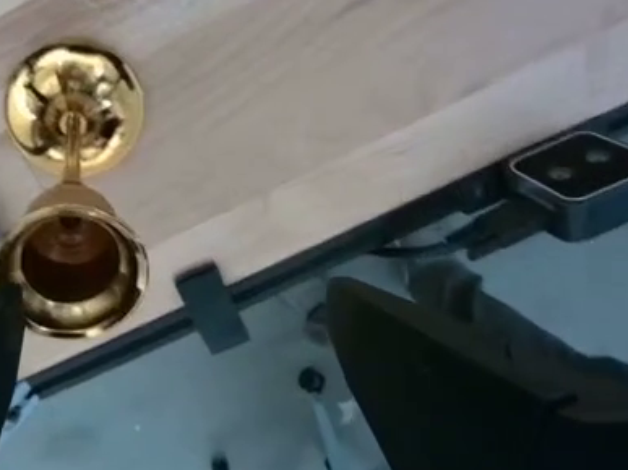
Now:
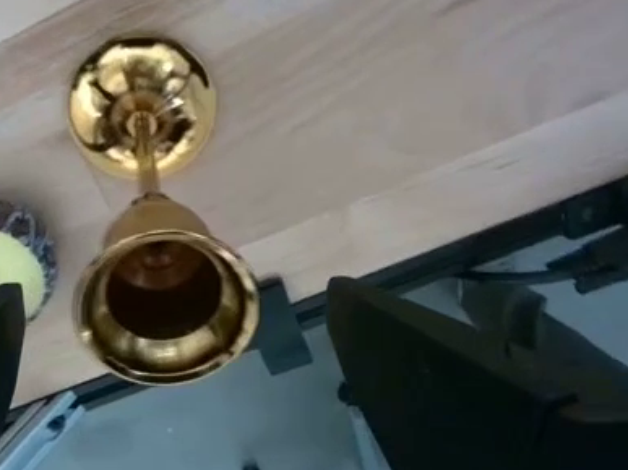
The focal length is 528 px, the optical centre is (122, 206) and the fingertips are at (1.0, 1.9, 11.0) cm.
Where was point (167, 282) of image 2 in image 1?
[80, 258]
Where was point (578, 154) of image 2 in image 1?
[466, 139]
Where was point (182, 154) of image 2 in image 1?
[115, 149]
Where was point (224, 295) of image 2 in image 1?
[122, 264]
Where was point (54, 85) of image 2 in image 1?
out of view
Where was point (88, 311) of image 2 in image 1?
out of view
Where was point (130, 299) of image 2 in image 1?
[45, 270]
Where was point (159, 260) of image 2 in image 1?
[73, 238]
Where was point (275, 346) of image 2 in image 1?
[213, 326]
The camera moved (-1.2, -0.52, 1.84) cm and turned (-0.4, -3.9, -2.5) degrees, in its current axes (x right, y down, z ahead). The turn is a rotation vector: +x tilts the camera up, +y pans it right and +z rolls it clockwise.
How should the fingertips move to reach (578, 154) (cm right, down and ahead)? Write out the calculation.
Match in image 1: (466, 139)
Lens distortion: small
With the camera's turn undone = (466, 139) rotated by (0.4, 3.9, 2.5) degrees = (523, 149)
Shift in x = 523 - 578 = -55 px
Pixels from centre = 523 - 122 = 401 px
Depth = (focal length * move right - pixels from centre * move ahead) / shift = (528 * (-1.2) - 401 * 1.84) / (-55) = (-633.6 - 737.84) / (-55) = -1371.44 / (-55) = 24.9 cm
Right of the camera ~ 21.8 cm
Down from the camera ~ -2.5 cm
Offset = (right, down, depth) - fingertips = (21.8, -2.5, 24.9) - (1.0, 1.9, 11.0) = (20.8, -4.4, 13.9) cm
If I closed now, would that point be between the fingertips? no
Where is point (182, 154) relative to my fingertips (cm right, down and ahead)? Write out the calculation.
Match in image 1: (115, 149)
Lens distortion: small
With the camera's turn undone = (115, 149) rotated by (0.4, 3.9, 2.5) degrees = (154, 146)
Shift in x = 154 - 182 = -28 px
Pixels from centre = 154 - 122 = 32 px
Depth = (focal length * move right - pixels from centre * move ahead) / shift = (528 * (-1.2) - 32 * 1.84) / (-28) = (-633.6 - 58.88) / (-28) = -692.48 / (-28) = 24.7 cm
Right of the camera = (x - centre x) * depth / focal length = (182 - 122) * 24.7 / 528 = 2.8 cm
Down from the camera = (y - centre y) * depth / focal length = (154 - 206) * 24.7 / 528 = -2.4 cm
Offset = (right, down, depth) - fingertips = (2.8, -2.4, 24.7) - (1.0, 1.9, 11.0) = (1.8, -4.3, 13.7) cm
If I closed now, would that point be between the fingertips? no
